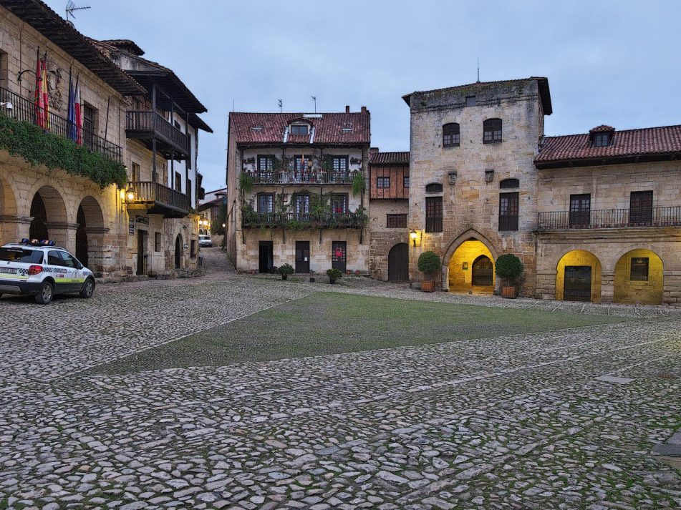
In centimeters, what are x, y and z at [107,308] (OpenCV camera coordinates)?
(-642, 148, 1333)

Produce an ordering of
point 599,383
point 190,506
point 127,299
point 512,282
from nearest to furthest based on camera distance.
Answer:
point 190,506 < point 599,383 < point 127,299 < point 512,282

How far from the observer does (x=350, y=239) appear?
33020mm

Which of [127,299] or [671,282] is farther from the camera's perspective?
[671,282]

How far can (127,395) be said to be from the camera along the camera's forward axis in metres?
5.72

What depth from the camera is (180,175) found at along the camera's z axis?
101 feet

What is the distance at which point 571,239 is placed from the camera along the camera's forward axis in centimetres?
2632

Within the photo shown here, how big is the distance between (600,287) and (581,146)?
25.4ft

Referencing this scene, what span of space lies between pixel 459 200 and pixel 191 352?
2324 cm

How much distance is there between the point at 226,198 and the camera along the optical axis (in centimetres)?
5220

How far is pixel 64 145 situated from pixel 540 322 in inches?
654

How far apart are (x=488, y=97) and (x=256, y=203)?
1603 cm

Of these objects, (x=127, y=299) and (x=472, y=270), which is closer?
(x=127, y=299)

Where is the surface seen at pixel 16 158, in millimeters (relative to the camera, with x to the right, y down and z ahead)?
(-9913, -2960, 14749)

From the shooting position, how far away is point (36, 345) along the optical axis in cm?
833

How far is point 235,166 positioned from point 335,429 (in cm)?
3107

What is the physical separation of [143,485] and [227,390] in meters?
2.60

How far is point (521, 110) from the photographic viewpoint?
1092 inches

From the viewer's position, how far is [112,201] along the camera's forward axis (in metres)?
21.4

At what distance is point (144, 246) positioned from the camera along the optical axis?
25578 mm

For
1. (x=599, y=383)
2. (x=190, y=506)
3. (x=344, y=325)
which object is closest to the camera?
(x=190, y=506)

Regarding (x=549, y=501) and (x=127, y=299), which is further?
(x=127, y=299)

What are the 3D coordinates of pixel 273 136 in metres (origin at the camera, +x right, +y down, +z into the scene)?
(-4.59, -8.10, 33.16)
